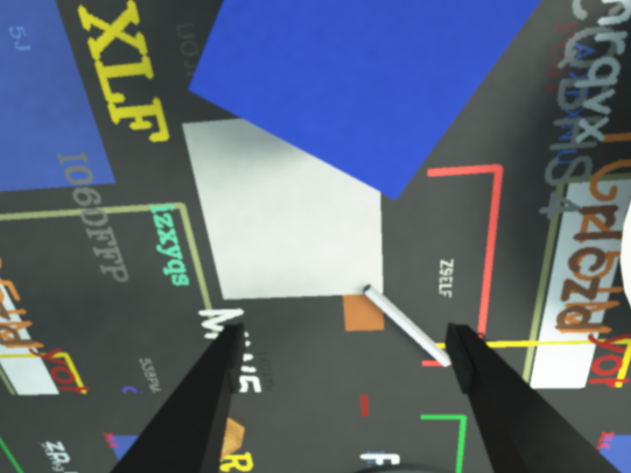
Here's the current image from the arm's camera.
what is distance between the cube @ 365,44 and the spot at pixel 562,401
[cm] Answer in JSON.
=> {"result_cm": 20.2}
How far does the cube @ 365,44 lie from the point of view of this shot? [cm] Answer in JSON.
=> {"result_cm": 9.2}
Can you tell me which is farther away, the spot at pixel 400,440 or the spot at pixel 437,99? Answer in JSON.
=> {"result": "spot at pixel 400,440"}
